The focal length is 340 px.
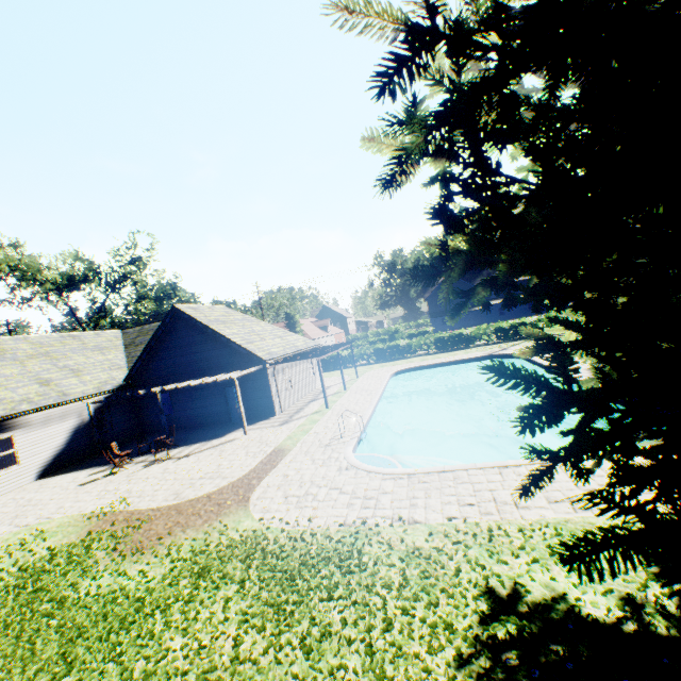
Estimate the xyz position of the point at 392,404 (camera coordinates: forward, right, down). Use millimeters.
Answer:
(25797, 3910, 4877)

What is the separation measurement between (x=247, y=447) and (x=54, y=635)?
9315 millimetres

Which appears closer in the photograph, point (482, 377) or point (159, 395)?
point (159, 395)

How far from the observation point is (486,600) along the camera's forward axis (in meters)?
5.14

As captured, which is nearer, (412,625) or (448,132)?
(448,132)

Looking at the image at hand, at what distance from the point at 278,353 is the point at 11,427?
43.8 ft

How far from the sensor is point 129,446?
20125 mm

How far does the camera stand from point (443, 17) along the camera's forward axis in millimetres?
2357

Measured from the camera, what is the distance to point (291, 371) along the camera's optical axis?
77.6ft

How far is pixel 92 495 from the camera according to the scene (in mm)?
13070

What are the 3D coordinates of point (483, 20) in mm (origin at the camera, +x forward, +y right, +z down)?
(2338, 983, -2195)

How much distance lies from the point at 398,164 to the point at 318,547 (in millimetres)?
7427

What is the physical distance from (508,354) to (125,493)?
84.4 ft

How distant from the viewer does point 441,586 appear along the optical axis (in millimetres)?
5582

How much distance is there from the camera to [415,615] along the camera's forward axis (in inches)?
201

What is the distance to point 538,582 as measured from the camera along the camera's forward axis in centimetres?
525

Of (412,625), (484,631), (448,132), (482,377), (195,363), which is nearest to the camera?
(448,132)

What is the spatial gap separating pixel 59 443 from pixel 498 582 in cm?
2140

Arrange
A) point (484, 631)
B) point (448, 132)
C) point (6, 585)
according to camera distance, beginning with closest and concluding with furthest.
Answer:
point (448, 132) → point (484, 631) → point (6, 585)

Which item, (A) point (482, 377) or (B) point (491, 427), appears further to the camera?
(A) point (482, 377)

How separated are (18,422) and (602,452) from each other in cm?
2247

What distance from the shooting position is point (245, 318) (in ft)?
85.1

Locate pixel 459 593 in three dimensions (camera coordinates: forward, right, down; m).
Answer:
(5.38, 1.88, 4.00)
